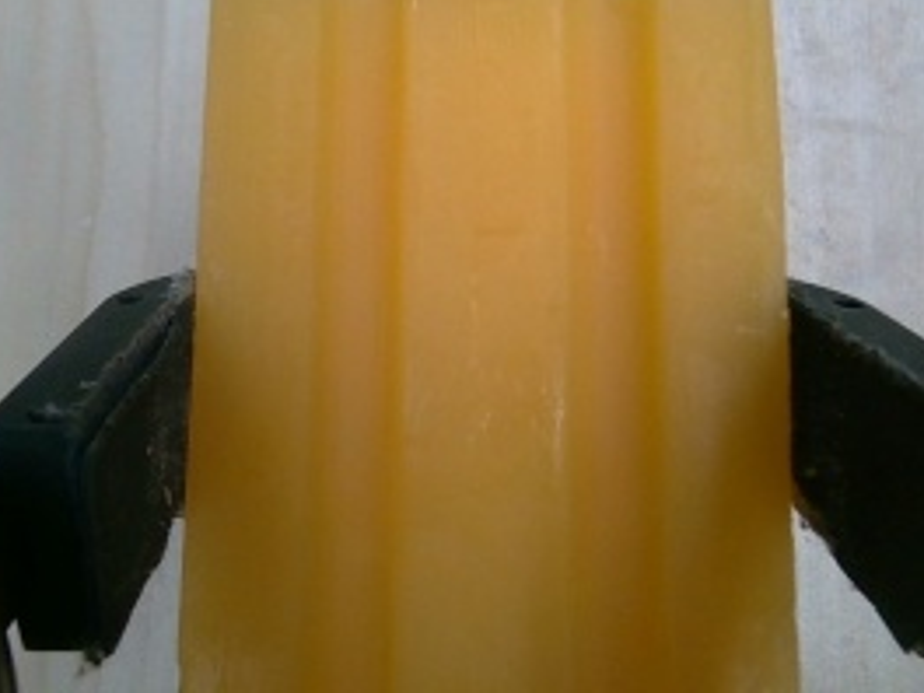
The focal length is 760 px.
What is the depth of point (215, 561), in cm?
7.8
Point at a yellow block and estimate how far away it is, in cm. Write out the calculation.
Position in the image: (488, 460)
Edges: (197, 323), (785, 323)
Size in the image = 785 - 197 = 588 px
Actual size: about 6.3 cm
Distance = focal length * actual size / size in the image = 760 * 6.3 / 588 = 8.1 cm
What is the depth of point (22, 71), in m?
0.192
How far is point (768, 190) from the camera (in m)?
0.082
